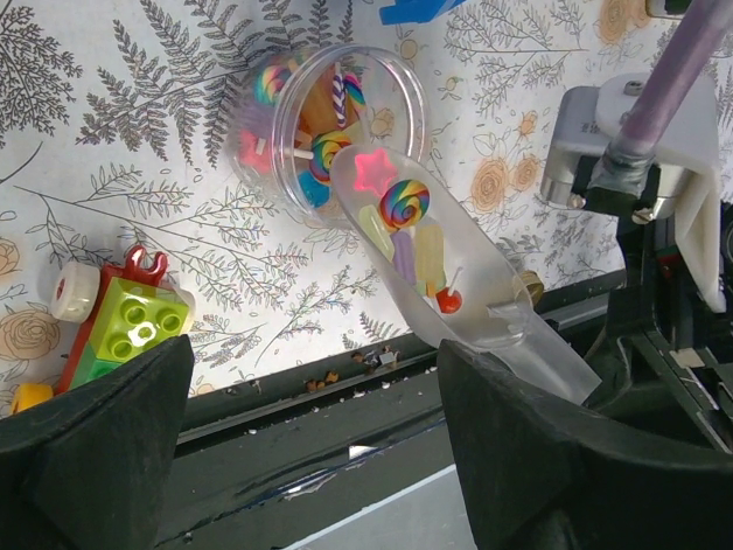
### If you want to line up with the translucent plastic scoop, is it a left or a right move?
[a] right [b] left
a

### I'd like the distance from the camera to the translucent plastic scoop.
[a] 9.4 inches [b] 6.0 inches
a

